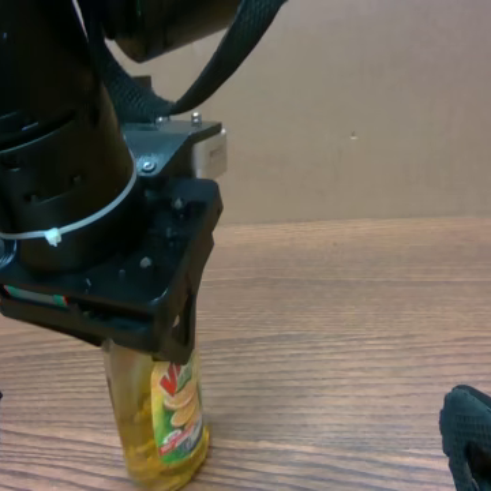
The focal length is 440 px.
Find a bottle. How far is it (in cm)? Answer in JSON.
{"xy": [154, 388], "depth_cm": 24.1}
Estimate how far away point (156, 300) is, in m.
0.151
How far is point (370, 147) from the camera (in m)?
0.567
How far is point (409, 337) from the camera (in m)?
0.380
